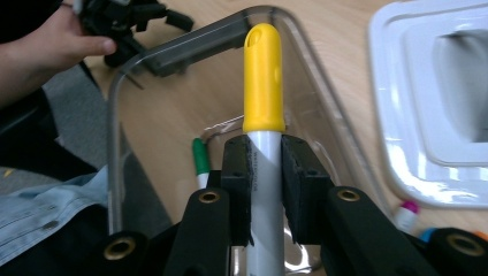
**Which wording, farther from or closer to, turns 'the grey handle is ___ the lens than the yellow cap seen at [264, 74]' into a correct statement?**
Farther from

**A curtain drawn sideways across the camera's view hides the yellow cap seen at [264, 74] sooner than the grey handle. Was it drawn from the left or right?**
Left

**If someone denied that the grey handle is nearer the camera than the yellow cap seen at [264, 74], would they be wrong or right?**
Right

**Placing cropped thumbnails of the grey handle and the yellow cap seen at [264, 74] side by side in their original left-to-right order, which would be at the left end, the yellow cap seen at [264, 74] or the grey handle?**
The yellow cap

